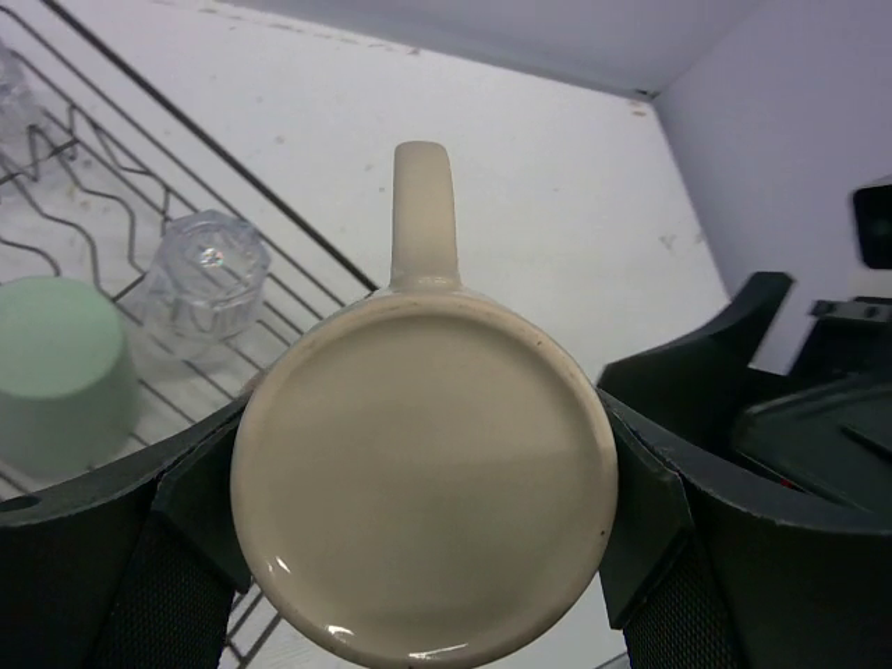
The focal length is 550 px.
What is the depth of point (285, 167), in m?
0.50
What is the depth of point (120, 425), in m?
0.32
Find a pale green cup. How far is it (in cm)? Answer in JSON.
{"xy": [70, 410], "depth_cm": 24.9}
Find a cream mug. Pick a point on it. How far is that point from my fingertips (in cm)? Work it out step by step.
Where the fingertips would meet: pixel (424, 428), depth ≈ 14.8 cm
Cream mug: pixel (425, 456), depth ≈ 9.9 cm
Forward = object depth - fingertip depth = 9.9 - 14.8 = -4.9 cm
Right of the fingertips ≈ 0.3 cm
Down from the fingertips ≈ -0.3 cm
Distance = √(forward² + right² + down²) = √((-4.9)² + 0.3² + (-0.3)²) = 4.9 cm
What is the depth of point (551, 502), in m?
0.10
